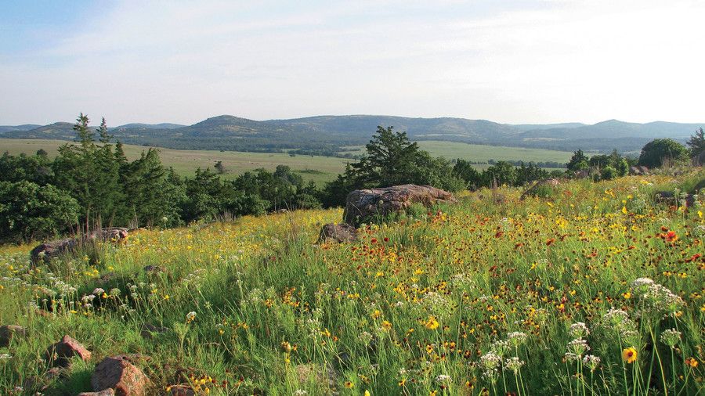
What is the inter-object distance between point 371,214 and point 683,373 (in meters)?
8.31

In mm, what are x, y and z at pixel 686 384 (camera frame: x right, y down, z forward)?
(1978, 1106, 2721)

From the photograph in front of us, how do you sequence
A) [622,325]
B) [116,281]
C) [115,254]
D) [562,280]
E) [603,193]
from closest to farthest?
[622,325] → [562,280] → [116,281] → [115,254] → [603,193]

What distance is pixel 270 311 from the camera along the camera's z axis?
504 cm

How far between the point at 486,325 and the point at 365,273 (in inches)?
77.4

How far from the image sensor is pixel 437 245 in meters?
6.64

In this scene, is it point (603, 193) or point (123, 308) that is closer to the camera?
point (123, 308)

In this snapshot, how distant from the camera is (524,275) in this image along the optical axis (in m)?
4.92

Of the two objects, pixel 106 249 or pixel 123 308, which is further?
pixel 106 249

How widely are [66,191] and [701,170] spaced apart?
44163mm

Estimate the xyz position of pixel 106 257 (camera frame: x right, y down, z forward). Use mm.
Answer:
(-4830, 1175, 9008)

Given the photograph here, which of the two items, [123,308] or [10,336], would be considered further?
[123,308]

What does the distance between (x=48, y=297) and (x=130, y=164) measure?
149 feet

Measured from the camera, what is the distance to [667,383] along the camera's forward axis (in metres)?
2.92

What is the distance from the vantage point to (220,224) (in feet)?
59.7

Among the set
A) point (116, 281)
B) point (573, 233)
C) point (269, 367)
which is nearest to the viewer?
point (269, 367)

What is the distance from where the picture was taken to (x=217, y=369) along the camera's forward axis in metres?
3.87

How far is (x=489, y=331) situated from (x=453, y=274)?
133 cm

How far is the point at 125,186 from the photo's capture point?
1847 inches

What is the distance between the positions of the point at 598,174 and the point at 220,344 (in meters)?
16.0

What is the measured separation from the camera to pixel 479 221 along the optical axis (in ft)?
26.9

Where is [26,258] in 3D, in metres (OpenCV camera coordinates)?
(-7.94, 1.48, 11.18)

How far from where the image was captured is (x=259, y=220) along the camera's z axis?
19250mm
